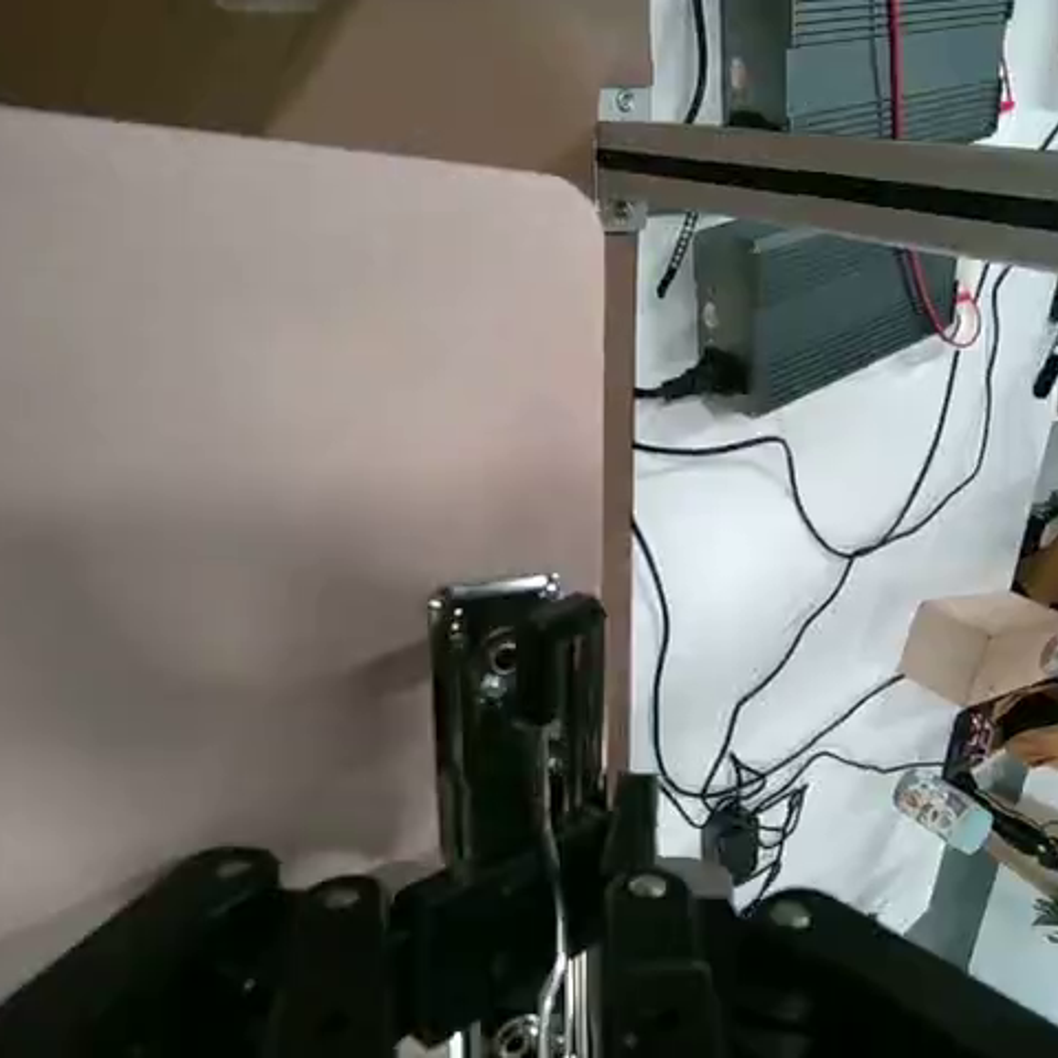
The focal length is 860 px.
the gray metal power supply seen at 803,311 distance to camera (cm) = 57.7
